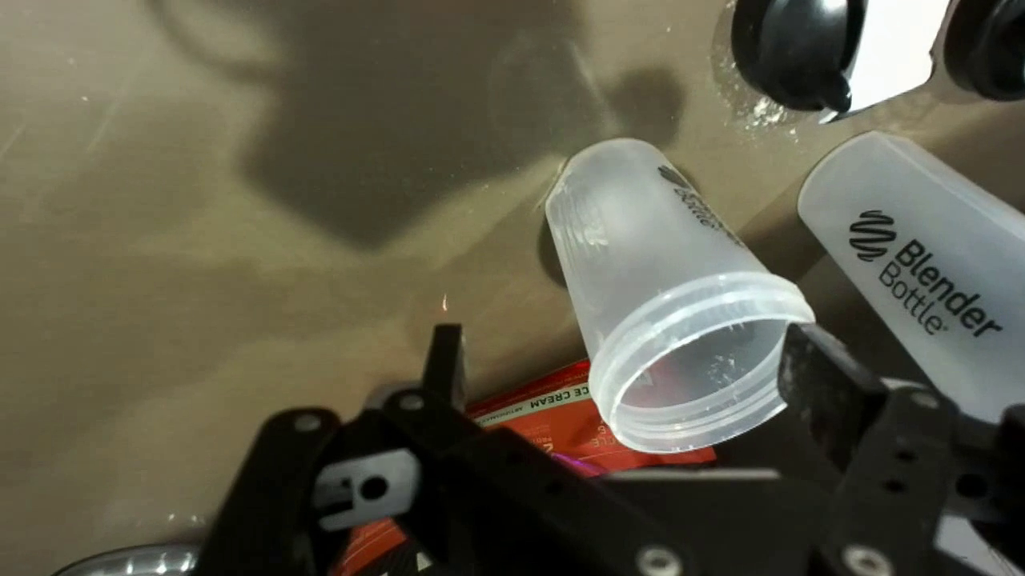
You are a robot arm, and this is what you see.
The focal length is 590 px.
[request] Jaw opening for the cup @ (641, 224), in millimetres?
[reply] ~77 millimetres
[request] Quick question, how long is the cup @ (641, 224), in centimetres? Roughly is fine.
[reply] ~15 centimetres
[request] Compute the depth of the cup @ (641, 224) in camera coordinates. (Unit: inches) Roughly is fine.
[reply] ~10 inches
